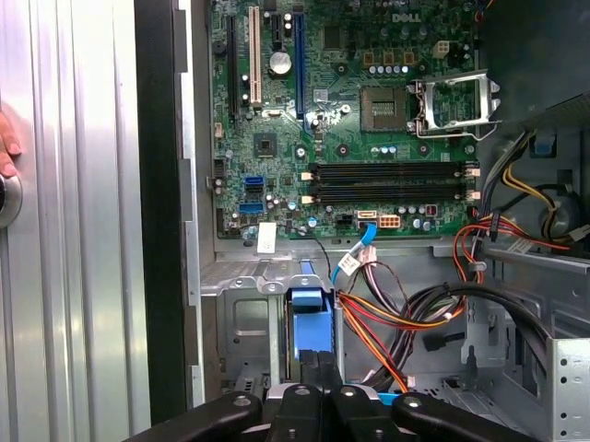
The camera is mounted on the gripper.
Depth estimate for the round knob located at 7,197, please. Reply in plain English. The round knob located at 7,197 is at a depth of 13.5 inches.
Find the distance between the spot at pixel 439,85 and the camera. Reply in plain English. The range from the camera to the spot at pixel 439,85 is 13.2 inches.
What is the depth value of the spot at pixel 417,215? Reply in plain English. Seen from the camera, the spot at pixel 417,215 lies at a depth of 13.4 inches.
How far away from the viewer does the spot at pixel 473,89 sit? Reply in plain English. The camera is separated from the spot at pixel 473,89 by 13.2 inches.
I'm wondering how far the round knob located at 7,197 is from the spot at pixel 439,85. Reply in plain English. As the crow flies, the spot at pixel 439,85 to the round knob located at 7,197 is 16.5 inches.
